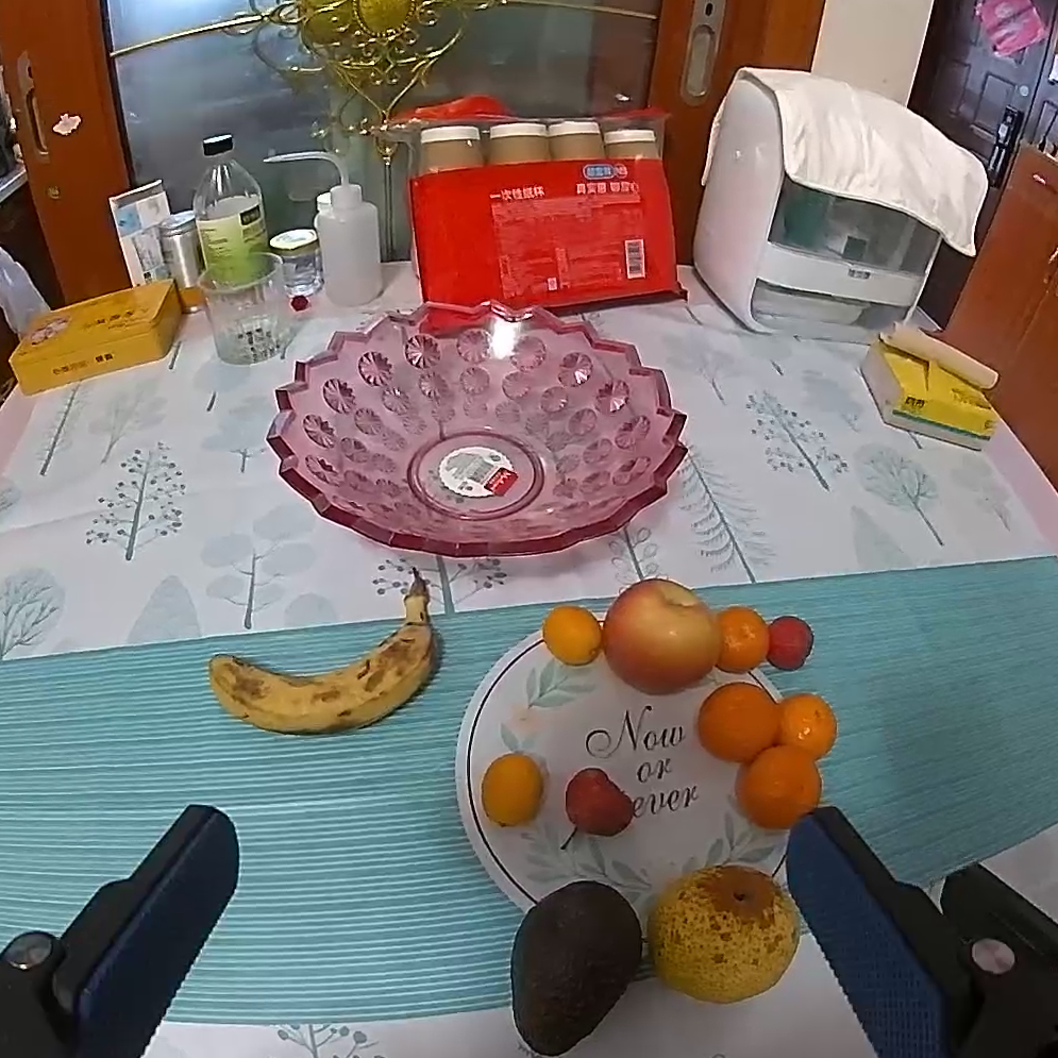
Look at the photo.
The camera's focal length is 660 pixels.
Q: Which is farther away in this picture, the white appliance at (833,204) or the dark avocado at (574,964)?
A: white appliance
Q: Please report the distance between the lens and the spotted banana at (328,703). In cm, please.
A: 33.0
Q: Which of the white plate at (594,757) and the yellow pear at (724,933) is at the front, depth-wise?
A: yellow pear
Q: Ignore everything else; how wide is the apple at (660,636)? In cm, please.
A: 6.3
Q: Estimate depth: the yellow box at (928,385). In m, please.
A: 0.515
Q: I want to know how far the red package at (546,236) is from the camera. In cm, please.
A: 53.1
